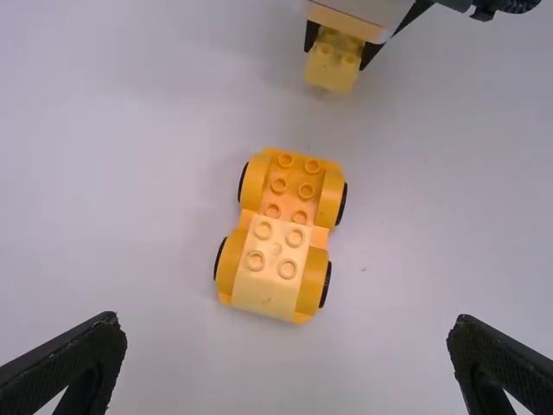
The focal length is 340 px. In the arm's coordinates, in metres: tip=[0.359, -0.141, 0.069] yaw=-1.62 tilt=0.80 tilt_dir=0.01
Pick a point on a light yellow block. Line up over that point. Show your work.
Light yellow block: pixel (268, 283)
Going straight down, the gripper lands at: (296, 332)
Gap right in the image ~ -0.012 m
Gap up in the image ~ 0.023 m
Image right, in the arm's axes = (cos(yaw), sin(yaw)) = (cos(-1.62), sin(-1.62)) = (-0.049, -0.999)
Image up, in the arm's axes = (-sin(yaw), cos(yaw)) = (0.999, -0.049)
Move = gap right * image right + gap up * image up = -0.012 * (-0.049, -0.999) + 0.023 * (0.999, -0.049) = (0.024, 0.011) m
Target = tip + move = (0.359, -0.141) + (0.024, 0.011) = (0.383, -0.130) m
Length of the move = sqrt(0.024**2 + 0.011**2) = 0.026 m
Lined up before moving (within 0.02 m)? 0.026 >= 0.02, so no
